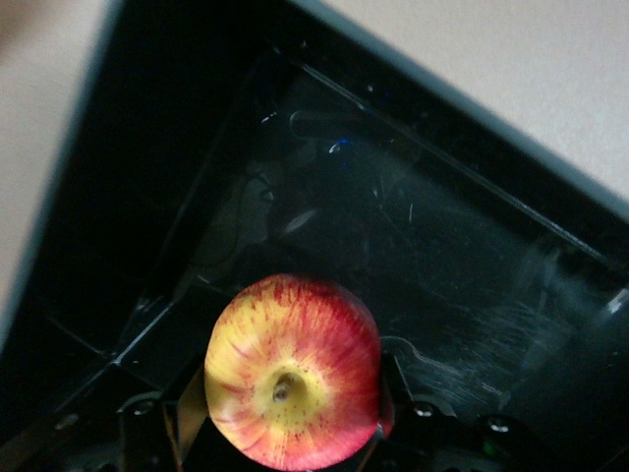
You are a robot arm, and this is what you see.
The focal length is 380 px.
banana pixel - Not in this picture.
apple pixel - (293, 369)
